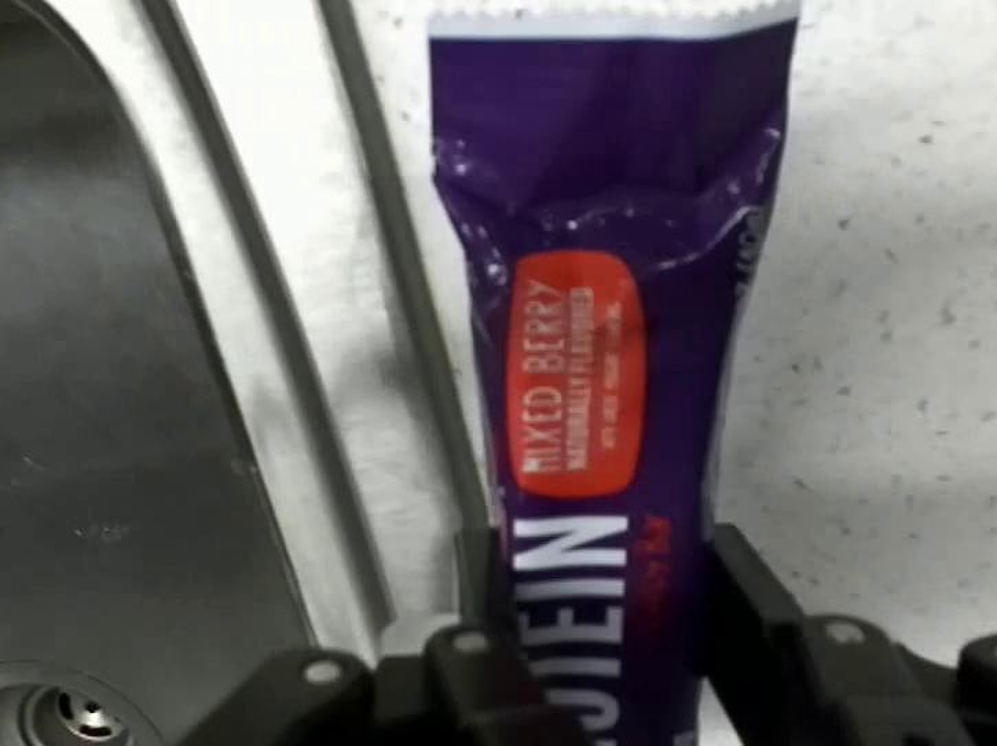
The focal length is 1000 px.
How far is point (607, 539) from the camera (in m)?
0.147
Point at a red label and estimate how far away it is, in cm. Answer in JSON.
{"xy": [575, 348], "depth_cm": 13.5}
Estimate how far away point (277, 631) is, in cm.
40.1
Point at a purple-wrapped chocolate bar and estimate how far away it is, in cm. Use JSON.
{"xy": [605, 118], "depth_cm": 12.3}
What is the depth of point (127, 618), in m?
0.408
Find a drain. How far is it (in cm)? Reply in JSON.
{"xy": [37, 739], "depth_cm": 47.8}
